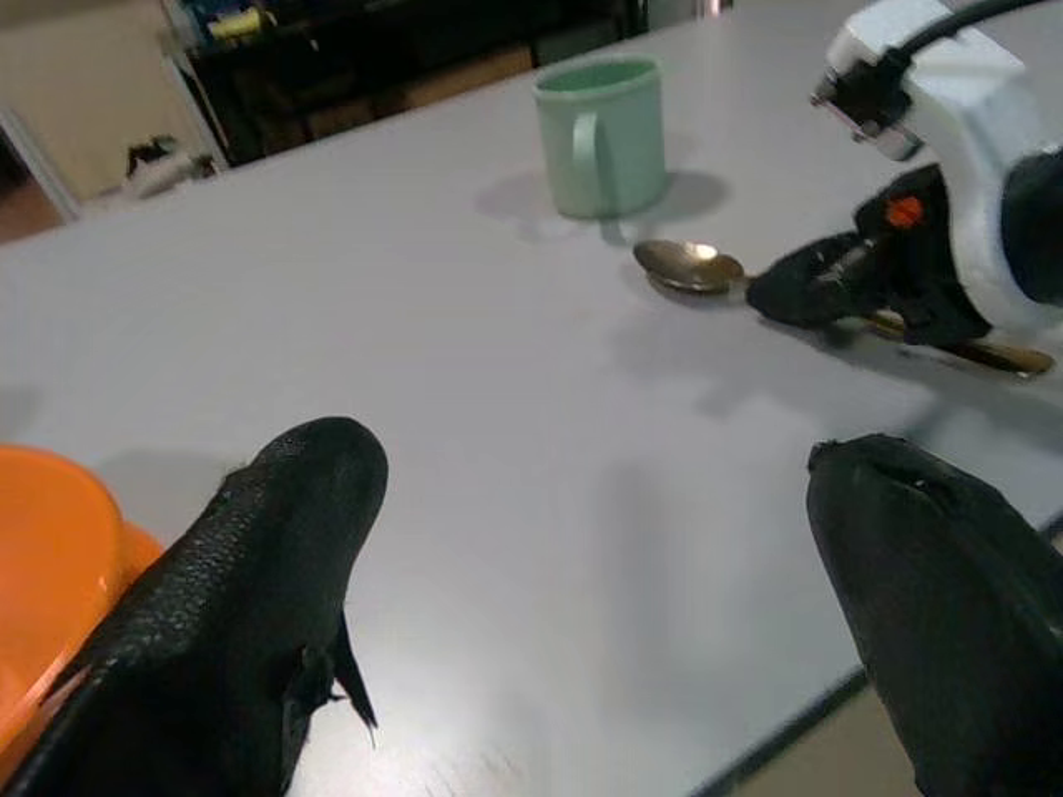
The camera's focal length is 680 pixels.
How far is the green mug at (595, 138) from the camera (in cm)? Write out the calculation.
Real size: about 7.4 cm
Endpoints: (541, 143), (663, 133)
Size in pixels = sqrt((663 - 541)^2 + (143 - 133)^2) = 122 px
Distance from the camera = focal length * real size / size in pixels = 680 * 7.4 / 122 = 41.2 cm
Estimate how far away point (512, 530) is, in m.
0.24
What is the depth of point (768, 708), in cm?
17.8
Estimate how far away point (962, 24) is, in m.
0.18
